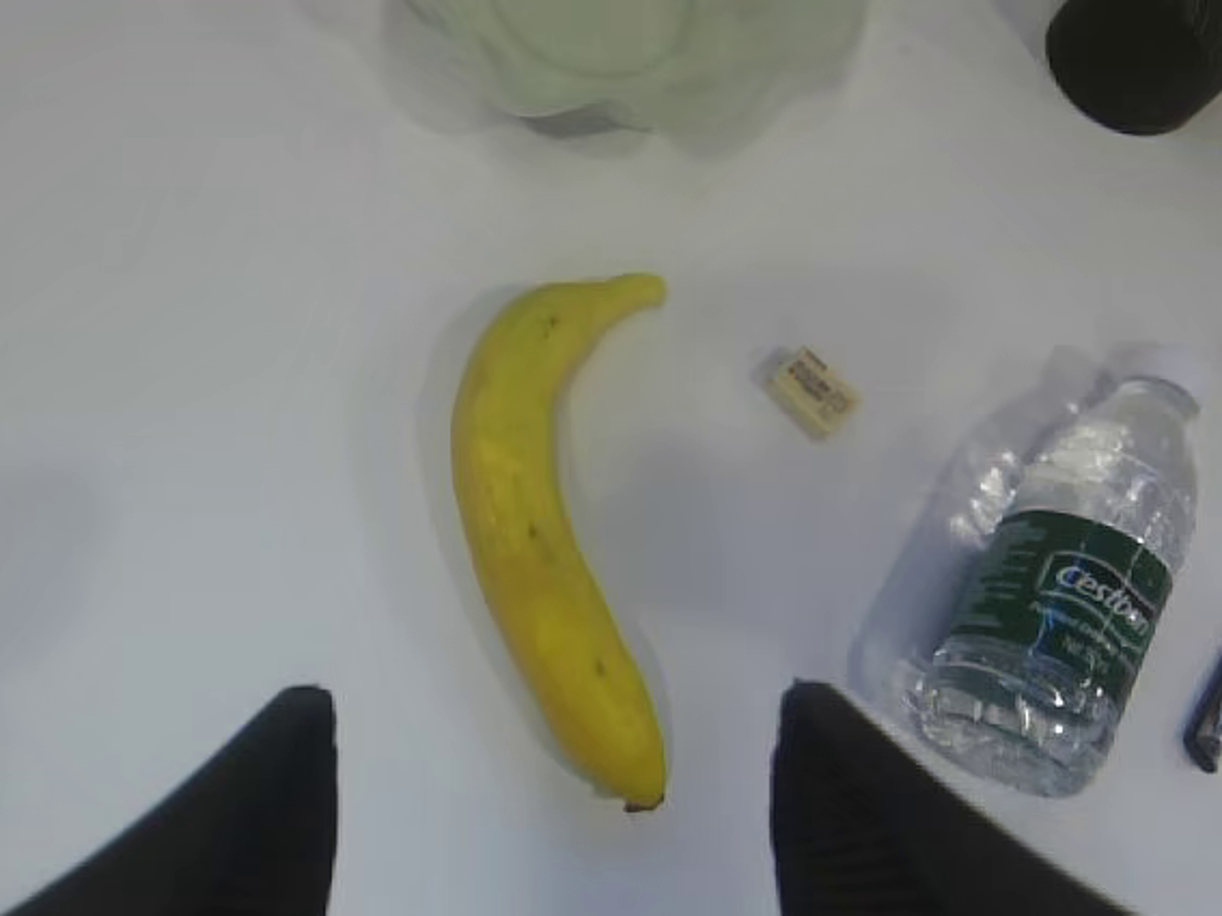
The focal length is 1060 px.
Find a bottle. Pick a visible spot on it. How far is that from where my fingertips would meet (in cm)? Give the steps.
Where the fingertips would meet: at (556, 761), depth ≈ 12.0 cm
Bottle: at (1022, 690), depth ≈ 33.6 cm
Forward = object depth - fingertip depth = 33.6 - 12.0 = 21.6 cm
Right of the fingertips ≈ 15.0 cm
Down from the fingertips ≈ 3.4 cm
Total distance = √(forward² + right² + down²) = √(21.6² + 15.0² + 3.4²) = 26.5 cm
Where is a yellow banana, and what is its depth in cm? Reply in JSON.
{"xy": [544, 593], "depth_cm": 33.9}
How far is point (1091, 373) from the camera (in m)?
0.43
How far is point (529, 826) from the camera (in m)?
0.35
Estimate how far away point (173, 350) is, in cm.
37.9
